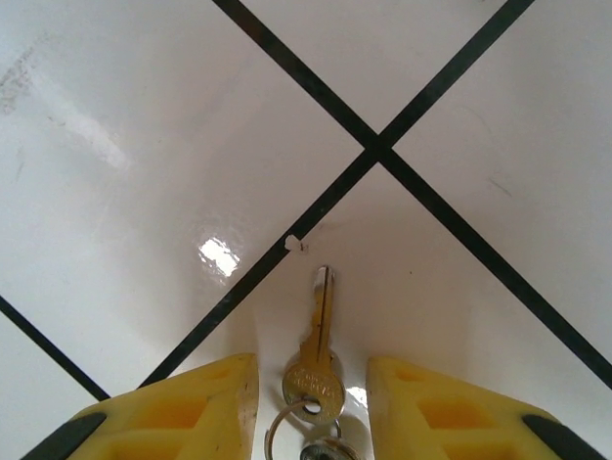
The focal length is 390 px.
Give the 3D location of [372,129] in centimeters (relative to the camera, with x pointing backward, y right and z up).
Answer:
(-8.4, 1.5, 2.2)

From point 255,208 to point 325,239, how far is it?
0.058 ft

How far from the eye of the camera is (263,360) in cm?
9.8

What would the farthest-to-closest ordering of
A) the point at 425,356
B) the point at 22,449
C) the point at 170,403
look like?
the point at 22,449, the point at 425,356, the point at 170,403

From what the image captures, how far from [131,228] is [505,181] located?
0.290ft

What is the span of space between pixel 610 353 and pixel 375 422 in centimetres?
5.5

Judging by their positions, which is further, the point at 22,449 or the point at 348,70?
the point at 22,449

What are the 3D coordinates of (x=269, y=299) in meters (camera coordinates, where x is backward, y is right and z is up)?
(-0.095, -0.009, -0.017)

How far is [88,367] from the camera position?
4.18 inches

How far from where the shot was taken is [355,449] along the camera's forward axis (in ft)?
0.321

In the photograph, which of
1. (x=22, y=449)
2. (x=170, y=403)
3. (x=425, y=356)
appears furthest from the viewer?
(x=22, y=449)

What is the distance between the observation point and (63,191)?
0.320 ft

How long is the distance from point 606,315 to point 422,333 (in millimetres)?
40

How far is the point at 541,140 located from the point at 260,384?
0.284ft

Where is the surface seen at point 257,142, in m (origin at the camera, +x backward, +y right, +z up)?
(-0.088, -0.011, 0.020)

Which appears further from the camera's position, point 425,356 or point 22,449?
point 22,449

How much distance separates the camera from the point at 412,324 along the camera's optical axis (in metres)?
0.091

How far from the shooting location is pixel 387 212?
8.7 centimetres

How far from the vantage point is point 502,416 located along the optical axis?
6.3 centimetres

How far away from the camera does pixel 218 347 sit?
0.099 m

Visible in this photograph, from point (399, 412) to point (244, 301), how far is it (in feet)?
0.149

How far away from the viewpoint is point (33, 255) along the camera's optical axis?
4.02 inches

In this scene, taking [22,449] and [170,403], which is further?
[22,449]
